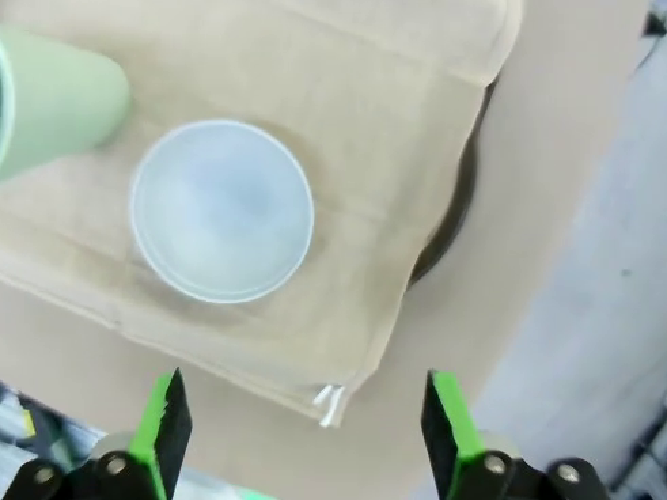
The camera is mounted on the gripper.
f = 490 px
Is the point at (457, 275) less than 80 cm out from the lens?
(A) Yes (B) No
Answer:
(A) Yes
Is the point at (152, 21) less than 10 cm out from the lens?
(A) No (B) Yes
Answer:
(A) No
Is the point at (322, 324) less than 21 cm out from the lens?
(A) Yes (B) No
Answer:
(B) No
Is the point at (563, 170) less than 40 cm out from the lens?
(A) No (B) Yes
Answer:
(B) Yes
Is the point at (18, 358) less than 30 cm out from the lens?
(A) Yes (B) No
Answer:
(B) No
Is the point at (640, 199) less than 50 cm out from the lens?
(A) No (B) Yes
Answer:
(A) No
